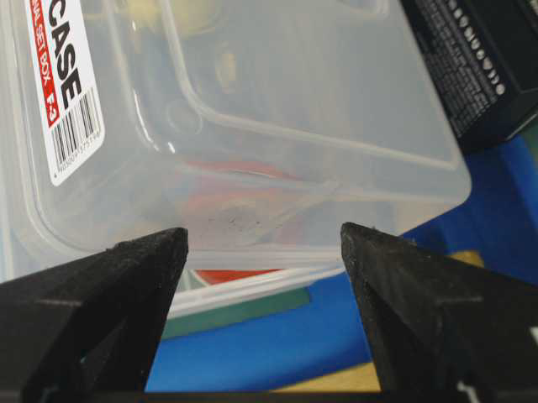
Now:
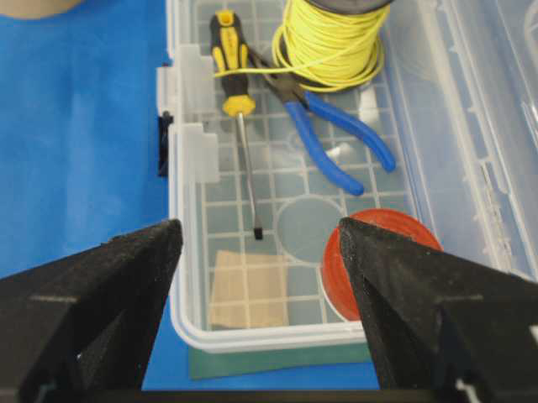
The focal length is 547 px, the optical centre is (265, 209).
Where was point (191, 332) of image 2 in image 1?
hidden
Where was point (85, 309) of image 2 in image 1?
on the gripper
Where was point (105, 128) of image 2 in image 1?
out of view
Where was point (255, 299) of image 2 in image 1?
hidden
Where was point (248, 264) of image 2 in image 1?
hidden
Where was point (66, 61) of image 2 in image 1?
out of view
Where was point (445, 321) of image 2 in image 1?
on the gripper
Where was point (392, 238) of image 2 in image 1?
on the gripper
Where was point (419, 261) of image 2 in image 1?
on the gripper
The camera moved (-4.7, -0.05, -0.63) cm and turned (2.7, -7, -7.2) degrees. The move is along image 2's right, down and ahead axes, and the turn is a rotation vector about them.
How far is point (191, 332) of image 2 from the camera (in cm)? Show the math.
In image 1: hidden, so can't triangulate
Depth ~ 26.1 cm
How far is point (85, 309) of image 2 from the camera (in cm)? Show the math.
In image 1: it moves with the camera, so can't triangulate
Depth ~ 9.6 cm
